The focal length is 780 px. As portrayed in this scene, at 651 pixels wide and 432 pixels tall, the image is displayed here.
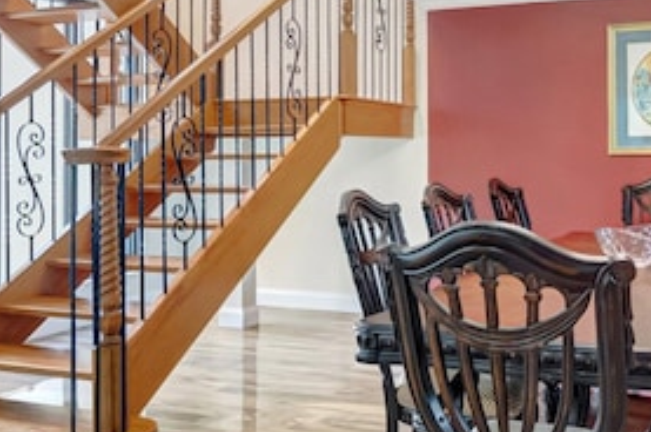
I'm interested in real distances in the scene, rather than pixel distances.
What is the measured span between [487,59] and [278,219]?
84.4 inches

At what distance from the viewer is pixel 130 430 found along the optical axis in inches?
124

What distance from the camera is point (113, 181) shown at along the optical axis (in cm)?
308

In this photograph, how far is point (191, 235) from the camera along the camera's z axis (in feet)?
12.9

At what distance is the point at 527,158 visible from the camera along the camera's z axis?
5234 millimetres

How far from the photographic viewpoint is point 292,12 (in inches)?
217

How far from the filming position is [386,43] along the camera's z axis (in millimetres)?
5681

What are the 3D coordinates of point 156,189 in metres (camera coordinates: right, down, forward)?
(-0.93, -0.17, 4.73)

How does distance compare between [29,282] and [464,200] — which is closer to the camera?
[464,200]

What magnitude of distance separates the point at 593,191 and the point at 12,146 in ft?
12.9

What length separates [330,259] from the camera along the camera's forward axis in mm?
6018

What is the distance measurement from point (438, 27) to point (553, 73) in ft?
3.13

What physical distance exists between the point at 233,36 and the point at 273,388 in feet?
5.84

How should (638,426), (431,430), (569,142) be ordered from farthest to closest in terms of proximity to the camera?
(569,142) > (638,426) > (431,430)

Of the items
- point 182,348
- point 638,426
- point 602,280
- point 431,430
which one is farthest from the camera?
point 182,348

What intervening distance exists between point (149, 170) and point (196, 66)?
1481mm

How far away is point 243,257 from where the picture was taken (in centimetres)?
382

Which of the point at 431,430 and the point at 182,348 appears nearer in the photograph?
the point at 431,430

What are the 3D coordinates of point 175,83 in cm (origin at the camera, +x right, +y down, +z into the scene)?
(-62, -58, 347)

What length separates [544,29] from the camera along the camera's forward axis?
5.08 m

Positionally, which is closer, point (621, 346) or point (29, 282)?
point (621, 346)

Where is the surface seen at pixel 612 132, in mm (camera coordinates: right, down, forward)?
(1900, -548, 4887)

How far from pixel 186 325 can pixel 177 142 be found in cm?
162
